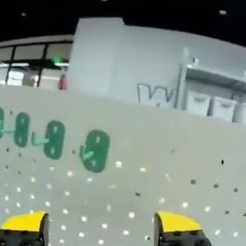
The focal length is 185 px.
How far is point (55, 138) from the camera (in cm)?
20.5
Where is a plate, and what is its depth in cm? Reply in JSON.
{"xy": [237, 200], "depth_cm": 14.2}
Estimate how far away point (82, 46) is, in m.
2.712
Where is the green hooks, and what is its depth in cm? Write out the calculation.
Position in the image: (96, 150)
Opposite edges: (90, 171), (98, 129)
Apparent size = √((98 − 90)² + (171 − 129)²) = 43 px
True size ≈ 4.5 cm
Distance = focal length × true size / apparent size = 185 × 4.5 / 43 = 19.4 cm
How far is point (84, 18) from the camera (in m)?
2.680
